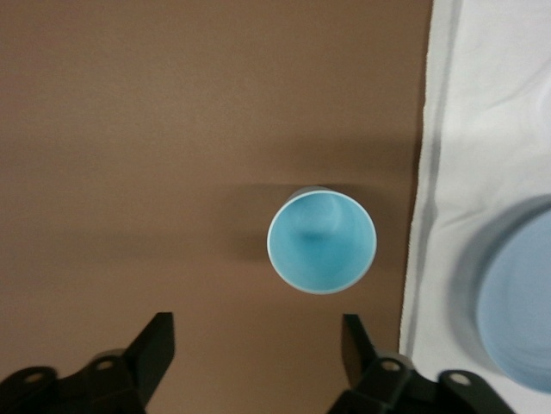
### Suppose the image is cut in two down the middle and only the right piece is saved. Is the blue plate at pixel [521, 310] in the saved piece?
yes

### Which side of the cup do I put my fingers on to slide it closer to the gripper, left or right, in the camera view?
right

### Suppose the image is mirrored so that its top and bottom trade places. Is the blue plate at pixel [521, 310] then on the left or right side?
right

